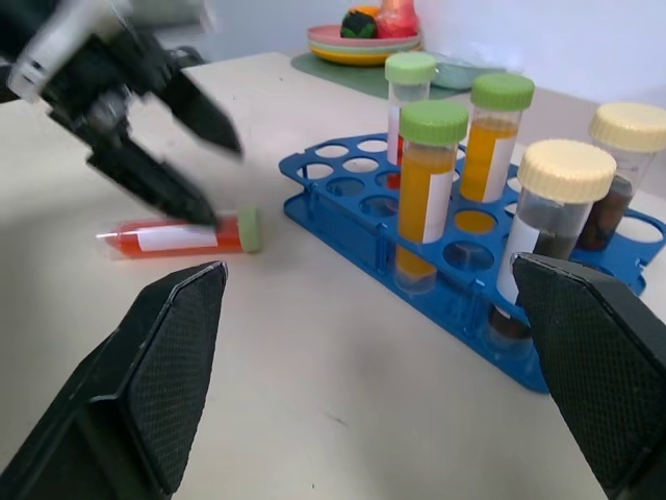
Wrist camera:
Question: The point at (x=620, y=107) vs the point at (x=302, y=483): how much deeper into the scene is the first?
Answer: From the camera, the point at (x=620, y=107) is more distant than the point at (x=302, y=483) by 1.3 inches.

Question: Distance of the point at (x=343, y=416) relative to the point at (x=620, y=107)?
Answer: Measured in 3D, the distance from the point at (x=620, y=107) to the point at (x=343, y=416) is 8.2 inches.

Question: Using depth, how far is the point at (x=621, y=109) from the point at (x=429, y=479)?
Answer: A string stretched from the point at (x=621, y=109) to the point at (x=429, y=479) would measure 7.8 inches.

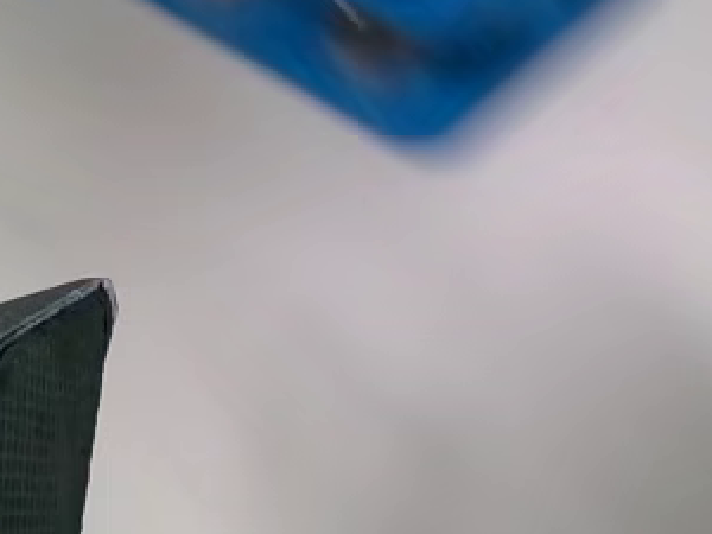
Question: The point at (x=611, y=53) vs the point at (x=34, y=328): how much deeper into the scene is the first?
Answer: From the camera, the point at (x=611, y=53) is more distant than the point at (x=34, y=328) by 8.1 inches.

Question: Distance of the point at (x=34, y=328) relative to the point at (x=611, y=53)?
Answer: Measured in 3D, the distance from the point at (x=611, y=53) to the point at (x=34, y=328) is 9.5 inches.

Question: Using depth, how far is the point at (x=606, y=62) from the point at (x=229, y=36)?
Answer: A string stretched from the point at (x=606, y=62) to the point at (x=229, y=36) would measure 4.5 inches.

